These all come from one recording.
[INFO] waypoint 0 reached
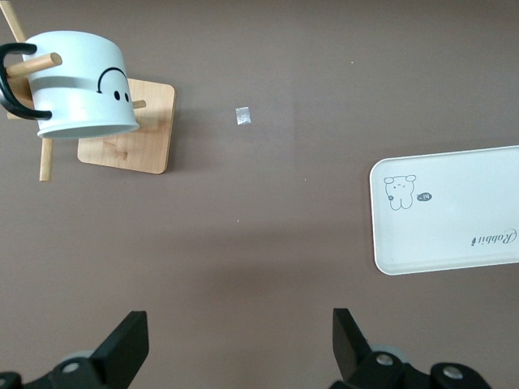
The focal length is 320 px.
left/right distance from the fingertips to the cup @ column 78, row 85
Left 15.9 cm

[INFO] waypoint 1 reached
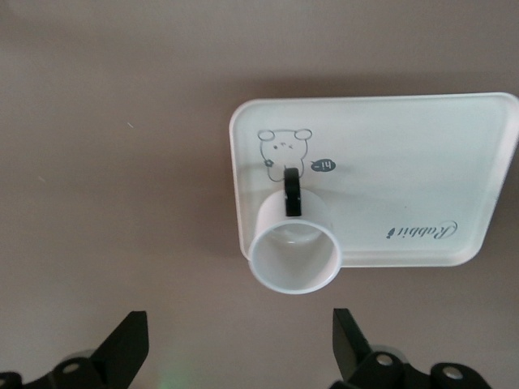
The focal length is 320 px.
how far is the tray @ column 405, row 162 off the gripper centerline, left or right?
Right 17.3 cm

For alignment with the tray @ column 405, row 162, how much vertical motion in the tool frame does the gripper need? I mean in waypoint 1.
Up 8.5 cm

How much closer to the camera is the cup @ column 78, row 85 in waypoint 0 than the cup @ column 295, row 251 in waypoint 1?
11.6 cm

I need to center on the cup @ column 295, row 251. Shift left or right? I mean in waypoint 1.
Right

